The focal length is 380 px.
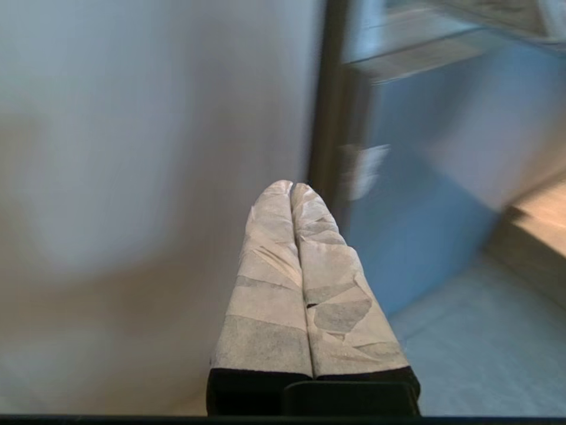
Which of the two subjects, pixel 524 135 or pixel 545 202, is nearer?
pixel 524 135

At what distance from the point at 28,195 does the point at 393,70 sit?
1.407ft

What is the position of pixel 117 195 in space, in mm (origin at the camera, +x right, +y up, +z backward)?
(-188, 20, -422)

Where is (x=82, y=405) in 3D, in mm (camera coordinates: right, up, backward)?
(-342, -328, -628)

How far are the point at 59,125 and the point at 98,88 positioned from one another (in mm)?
49

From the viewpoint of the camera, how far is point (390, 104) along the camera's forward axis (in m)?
0.482

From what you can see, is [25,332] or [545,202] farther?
[545,202]

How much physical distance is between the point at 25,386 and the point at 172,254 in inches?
11.10

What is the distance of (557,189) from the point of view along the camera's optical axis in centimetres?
153.7

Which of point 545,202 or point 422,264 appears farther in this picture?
point 545,202

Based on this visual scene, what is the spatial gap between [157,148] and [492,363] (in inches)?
40.29

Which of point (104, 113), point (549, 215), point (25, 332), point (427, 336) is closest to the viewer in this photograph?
point (104, 113)

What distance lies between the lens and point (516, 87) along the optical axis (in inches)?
25.84

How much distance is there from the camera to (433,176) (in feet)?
2.225

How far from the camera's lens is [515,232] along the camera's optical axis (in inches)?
53.83

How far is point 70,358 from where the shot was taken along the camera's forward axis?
1.768 feet

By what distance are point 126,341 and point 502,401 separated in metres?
0.899

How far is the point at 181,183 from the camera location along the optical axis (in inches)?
18.46

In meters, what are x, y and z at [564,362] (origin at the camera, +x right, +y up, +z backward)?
(0.721, -0.387, -1.044)

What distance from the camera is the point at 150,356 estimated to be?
65.9 centimetres

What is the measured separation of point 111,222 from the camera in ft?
1.442

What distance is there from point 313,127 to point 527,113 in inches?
18.13

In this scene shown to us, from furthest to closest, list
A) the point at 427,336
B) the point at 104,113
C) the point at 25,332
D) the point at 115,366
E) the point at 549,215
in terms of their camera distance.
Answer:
the point at 549,215 > the point at 427,336 > the point at 115,366 > the point at 25,332 > the point at 104,113
